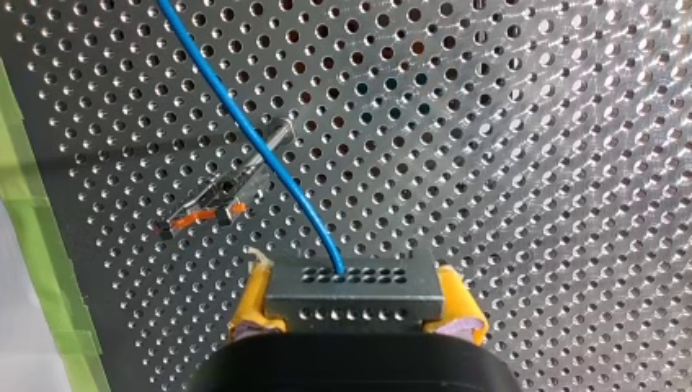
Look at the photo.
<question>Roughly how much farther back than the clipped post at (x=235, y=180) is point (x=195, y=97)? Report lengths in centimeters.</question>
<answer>Approx. 10.8 centimeters.</answer>
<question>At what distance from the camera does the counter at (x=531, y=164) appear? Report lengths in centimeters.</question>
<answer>Approx. 33.8 centimeters.</answer>
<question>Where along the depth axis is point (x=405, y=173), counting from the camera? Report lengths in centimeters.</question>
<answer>Approx. 34.5 centimeters.</answer>
